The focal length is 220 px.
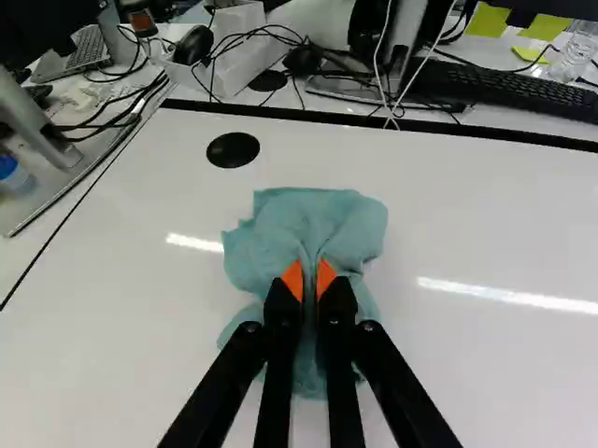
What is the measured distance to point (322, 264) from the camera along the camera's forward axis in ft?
0.562

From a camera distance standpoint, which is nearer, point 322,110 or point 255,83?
point 322,110

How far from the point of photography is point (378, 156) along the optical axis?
14.56 inches

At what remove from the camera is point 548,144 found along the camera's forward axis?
400mm

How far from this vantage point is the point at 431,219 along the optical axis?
30.6 centimetres

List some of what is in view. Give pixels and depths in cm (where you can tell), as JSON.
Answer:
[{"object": "towel", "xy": [308, 219]}, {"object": "white tabletop", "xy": [466, 216], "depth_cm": 31.0}]

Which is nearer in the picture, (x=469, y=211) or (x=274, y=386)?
(x=274, y=386)

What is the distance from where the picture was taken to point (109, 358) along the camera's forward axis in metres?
0.220

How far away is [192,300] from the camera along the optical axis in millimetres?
251

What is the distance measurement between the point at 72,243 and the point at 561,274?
2.045ft

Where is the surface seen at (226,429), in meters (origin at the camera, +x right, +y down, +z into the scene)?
(-0.035, 0.087, 0.098)

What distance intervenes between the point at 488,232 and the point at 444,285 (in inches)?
4.29

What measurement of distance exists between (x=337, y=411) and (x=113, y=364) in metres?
0.250

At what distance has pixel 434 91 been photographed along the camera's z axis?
1.398 feet

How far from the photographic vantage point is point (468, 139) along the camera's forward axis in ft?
1.288

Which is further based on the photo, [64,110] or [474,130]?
[64,110]

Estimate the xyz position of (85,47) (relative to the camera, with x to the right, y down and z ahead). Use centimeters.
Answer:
(-68.8, -58.0, 65.9)

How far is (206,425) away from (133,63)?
35.93 inches
